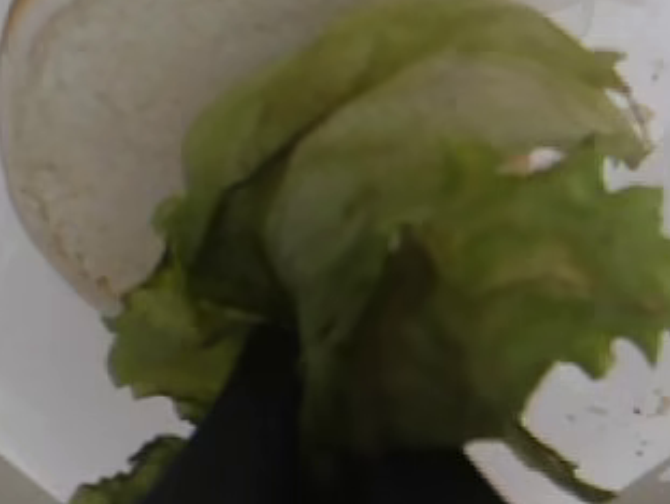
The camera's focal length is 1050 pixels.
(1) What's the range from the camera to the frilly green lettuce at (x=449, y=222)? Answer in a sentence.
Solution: Relative to the camera, the frilly green lettuce at (x=449, y=222) sits at a depth of 0.096 metres.
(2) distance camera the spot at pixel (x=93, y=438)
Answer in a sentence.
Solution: From the lens, the spot at pixel (x=93, y=438) is about 0.226 metres away.
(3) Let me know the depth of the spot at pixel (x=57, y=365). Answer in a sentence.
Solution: The distance from the camera to the spot at pixel (x=57, y=365) comes out to 0.218 metres.
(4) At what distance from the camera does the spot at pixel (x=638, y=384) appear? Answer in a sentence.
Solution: In camera coordinates, the spot at pixel (x=638, y=384) has a depth of 0.213 metres.
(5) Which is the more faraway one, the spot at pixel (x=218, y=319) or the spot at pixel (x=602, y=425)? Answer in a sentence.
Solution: Comparing the spot at pixel (x=218, y=319) with the spot at pixel (x=602, y=425), the object at greater depth is the spot at pixel (x=602, y=425).
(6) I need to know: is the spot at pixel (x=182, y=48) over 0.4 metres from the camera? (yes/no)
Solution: no
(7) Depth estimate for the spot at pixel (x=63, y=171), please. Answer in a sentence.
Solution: In camera coordinates, the spot at pixel (x=63, y=171) has a depth of 0.181 metres.
